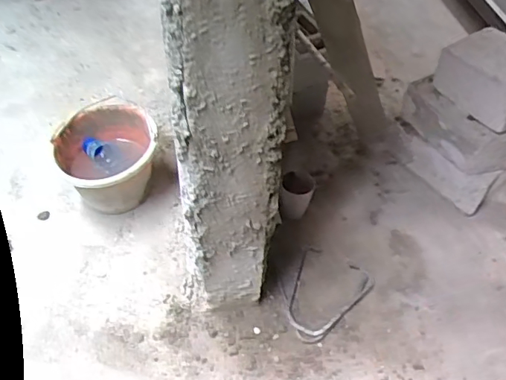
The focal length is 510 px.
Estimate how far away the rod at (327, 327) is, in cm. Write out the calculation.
Edges: (364, 270), (297, 337)
True span ≈ 19.6 cm
Span in the image = √((364 - 297)² + (337 - 270)²) = 95 px
Distance = focal length · true span / span in the image = 510 · 19.6 / 95 = 105.2 cm
